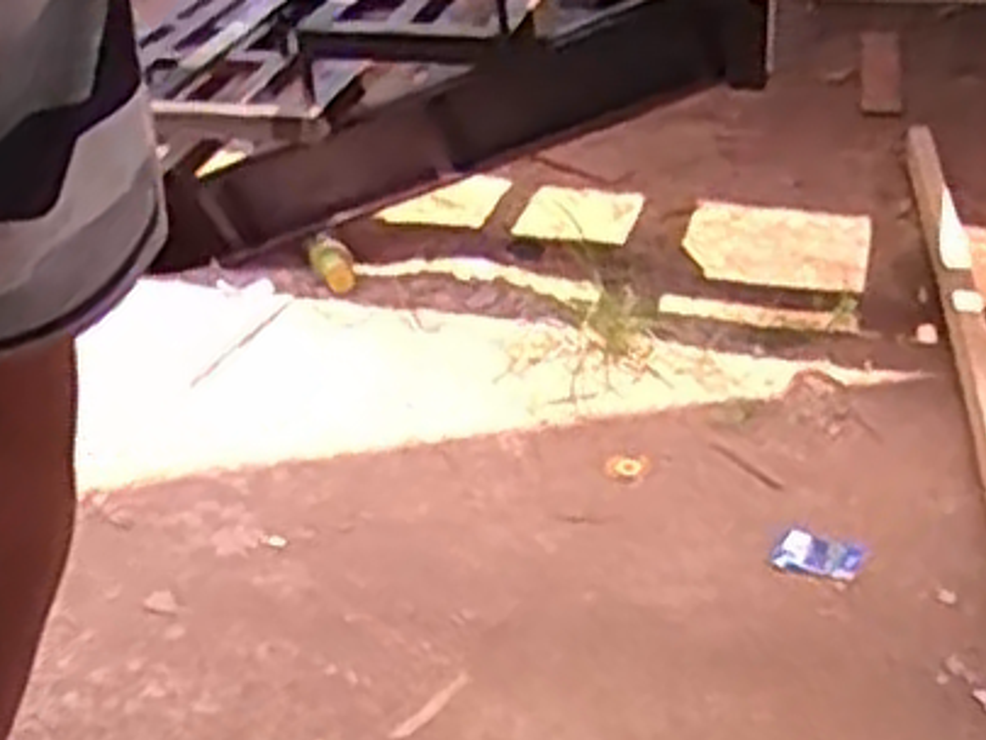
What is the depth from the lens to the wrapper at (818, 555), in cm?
167.0
